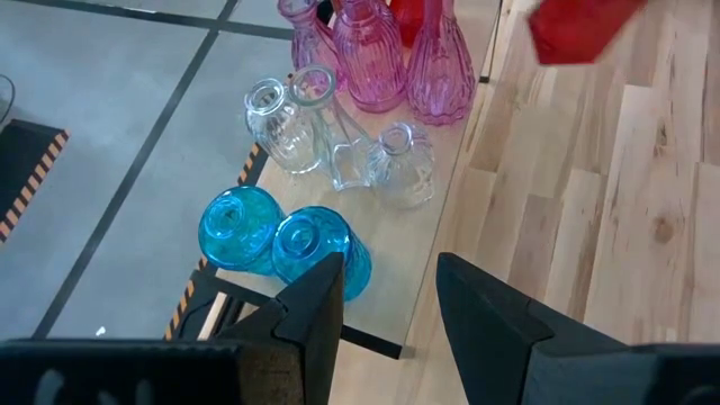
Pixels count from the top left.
Report the depth value at the point at (66, 48).
A) 87.7 inches B) 62.1 inches
Answer: A)
What's the distance to the point at (127, 197) from the camera position?
A) 33.5 inches B) 66.7 inches
Answer: B)
How far from the point at (392, 146) is the point at (66, 48)?
A) 630.5 inches B) 198.4 inches C) 111.3 inches D) 353.7 inches
Answer: C)
hey which is further back, the point at (392, 146) or the point at (131, 28)
A) the point at (392, 146) B) the point at (131, 28)
Answer: B)
Check whether the point at (362, 338) lies at a greater depth than the point at (257, 325).
A) Yes B) No
Answer: A)
Tell me the distance from the viewpoint to the point at (703, 303).
A) 32.9 inches B) 15.4 inches
Answer: B)
